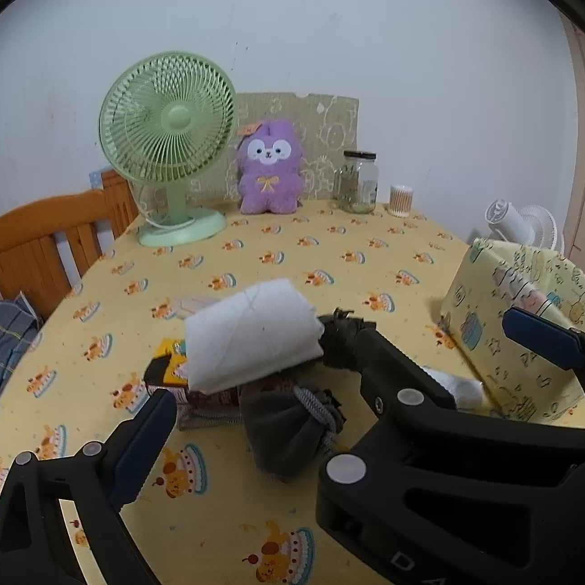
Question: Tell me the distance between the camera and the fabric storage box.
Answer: around 0.17 m

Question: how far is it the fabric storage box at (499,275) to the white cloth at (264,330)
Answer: around 0.19 m

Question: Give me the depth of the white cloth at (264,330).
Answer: around 0.17 m

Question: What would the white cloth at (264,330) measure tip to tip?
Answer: around 0.09 m

